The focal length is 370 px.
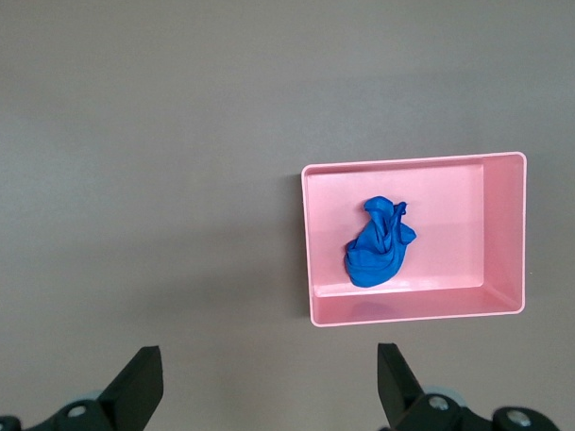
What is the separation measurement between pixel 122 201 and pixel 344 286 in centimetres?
40.9

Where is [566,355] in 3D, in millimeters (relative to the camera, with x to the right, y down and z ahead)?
(506, 253, 644)

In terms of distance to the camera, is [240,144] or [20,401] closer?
[240,144]

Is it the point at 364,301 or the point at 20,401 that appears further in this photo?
the point at 20,401

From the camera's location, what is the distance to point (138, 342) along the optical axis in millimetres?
657

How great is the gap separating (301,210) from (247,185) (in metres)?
0.10

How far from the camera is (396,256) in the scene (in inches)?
23.52

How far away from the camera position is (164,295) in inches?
25.39

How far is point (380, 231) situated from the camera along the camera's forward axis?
22.80 inches

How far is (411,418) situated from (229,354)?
23.88 inches

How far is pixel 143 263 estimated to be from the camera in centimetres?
63.9

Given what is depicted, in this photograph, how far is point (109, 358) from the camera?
662 millimetres

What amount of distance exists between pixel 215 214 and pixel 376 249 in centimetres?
27.4

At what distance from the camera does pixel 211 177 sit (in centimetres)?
61.9

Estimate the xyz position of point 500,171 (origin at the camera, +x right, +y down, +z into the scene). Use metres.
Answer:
(0.335, -0.070, 0.564)

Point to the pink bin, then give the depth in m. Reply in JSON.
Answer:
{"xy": [414, 316], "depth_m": 0.546}

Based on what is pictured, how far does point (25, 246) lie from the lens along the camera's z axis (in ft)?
2.10
